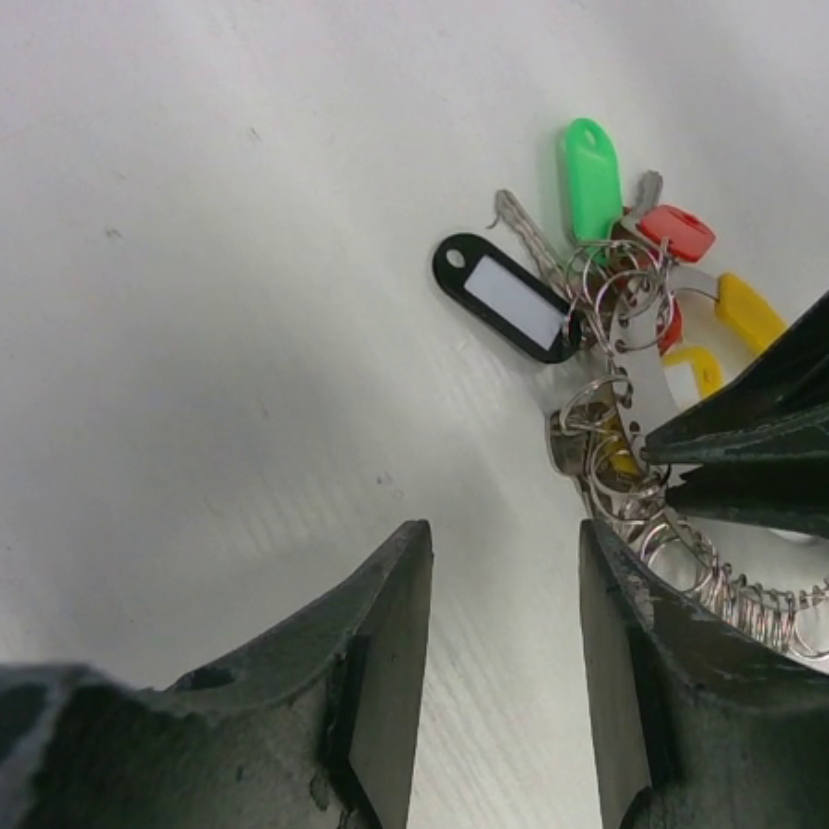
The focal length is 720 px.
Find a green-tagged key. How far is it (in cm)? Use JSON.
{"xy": [589, 157], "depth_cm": 21.9}
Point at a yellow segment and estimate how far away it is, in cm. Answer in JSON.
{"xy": [743, 309], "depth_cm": 23.7}
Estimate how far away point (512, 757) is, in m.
0.18
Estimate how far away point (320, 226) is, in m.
0.18
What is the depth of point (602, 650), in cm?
10.4
